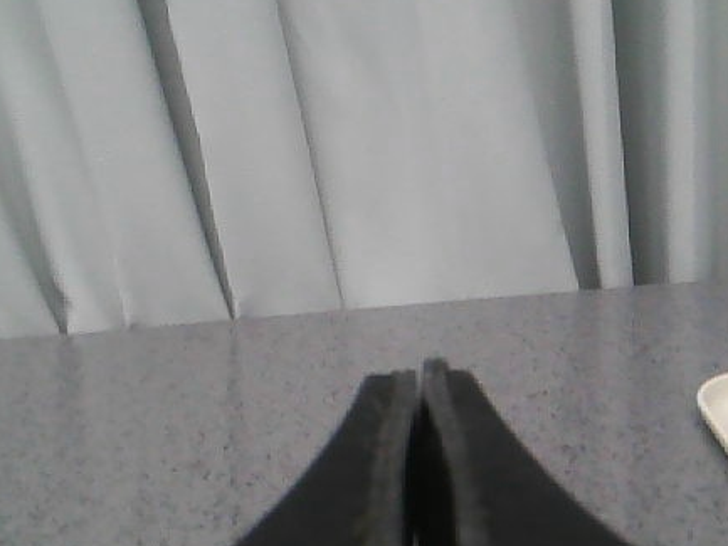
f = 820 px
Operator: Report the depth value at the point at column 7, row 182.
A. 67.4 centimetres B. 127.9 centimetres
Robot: A
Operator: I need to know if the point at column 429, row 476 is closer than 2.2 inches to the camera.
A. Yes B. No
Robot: B
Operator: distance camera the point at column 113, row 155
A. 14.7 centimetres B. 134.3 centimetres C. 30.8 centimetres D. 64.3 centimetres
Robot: D
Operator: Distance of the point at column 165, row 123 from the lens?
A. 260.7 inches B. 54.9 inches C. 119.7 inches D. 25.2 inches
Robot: D
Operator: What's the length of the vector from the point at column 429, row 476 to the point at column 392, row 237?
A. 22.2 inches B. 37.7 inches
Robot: A
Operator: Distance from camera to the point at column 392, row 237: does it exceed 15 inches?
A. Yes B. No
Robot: A
